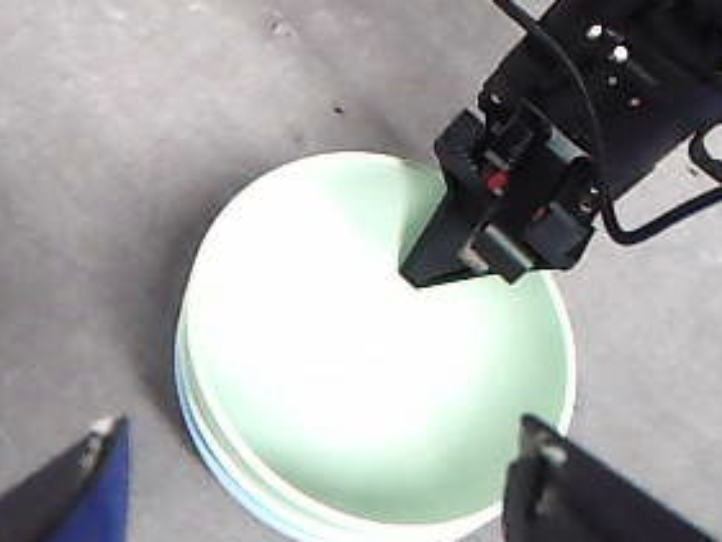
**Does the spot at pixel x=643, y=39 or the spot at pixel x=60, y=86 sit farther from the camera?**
spot at pixel x=60, y=86

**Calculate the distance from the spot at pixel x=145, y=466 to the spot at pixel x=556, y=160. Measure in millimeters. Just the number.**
191

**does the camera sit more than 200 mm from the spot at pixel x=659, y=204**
yes

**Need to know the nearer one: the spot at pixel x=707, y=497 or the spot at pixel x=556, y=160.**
spot at pixel x=556, y=160

